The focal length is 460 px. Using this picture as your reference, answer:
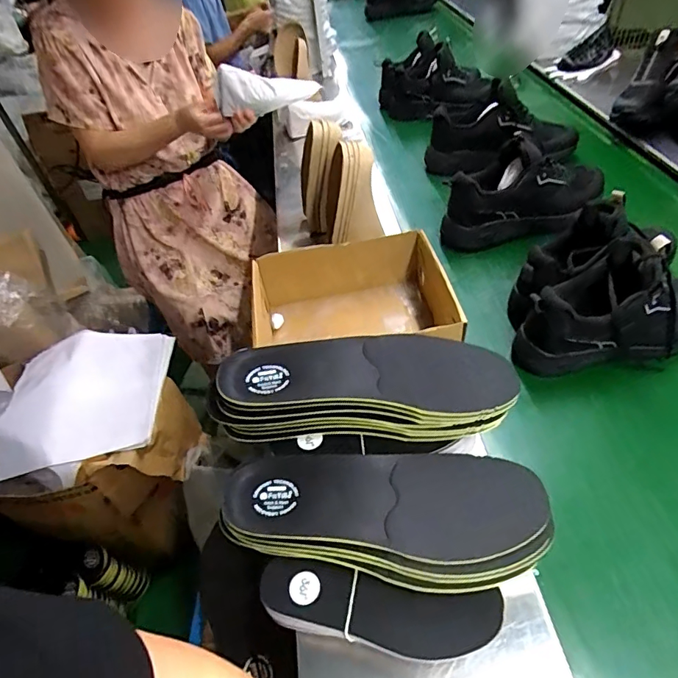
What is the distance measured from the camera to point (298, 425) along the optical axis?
0.471 m

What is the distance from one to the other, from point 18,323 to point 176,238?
41.7cm

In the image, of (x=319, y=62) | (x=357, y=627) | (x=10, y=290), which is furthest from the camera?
(x=319, y=62)

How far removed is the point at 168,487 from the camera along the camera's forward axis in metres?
1.077

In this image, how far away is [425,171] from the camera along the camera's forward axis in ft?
3.600

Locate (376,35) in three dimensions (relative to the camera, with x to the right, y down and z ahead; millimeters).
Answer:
(140, -1146, 1750)

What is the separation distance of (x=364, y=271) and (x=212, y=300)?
560 millimetres

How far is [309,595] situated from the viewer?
420 mm

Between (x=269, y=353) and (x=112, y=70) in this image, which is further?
(x=112, y=70)

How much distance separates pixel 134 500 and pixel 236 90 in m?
0.890

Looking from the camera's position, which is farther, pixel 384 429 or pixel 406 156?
pixel 406 156

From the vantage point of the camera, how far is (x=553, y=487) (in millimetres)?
521

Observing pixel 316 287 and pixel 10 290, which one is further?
pixel 10 290

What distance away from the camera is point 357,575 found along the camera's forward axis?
41.7cm

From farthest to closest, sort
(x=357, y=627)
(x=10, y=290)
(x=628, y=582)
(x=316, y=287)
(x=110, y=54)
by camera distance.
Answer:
(x=10, y=290) → (x=110, y=54) → (x=316, y=287) → (x=628, y=582) → (x=357, y=627)

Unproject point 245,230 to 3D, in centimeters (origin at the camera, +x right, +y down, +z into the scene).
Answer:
(-25.5, -29.5, 126.2)

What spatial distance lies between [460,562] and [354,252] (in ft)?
1.523

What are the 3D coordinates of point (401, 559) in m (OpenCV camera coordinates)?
(0.053, 0.188, 0.395)

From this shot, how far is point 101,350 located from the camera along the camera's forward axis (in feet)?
3.471

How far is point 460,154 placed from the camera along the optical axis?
1031mm

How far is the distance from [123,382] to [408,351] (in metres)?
0.749

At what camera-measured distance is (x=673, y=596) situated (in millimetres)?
445

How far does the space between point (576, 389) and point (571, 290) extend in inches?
5.25
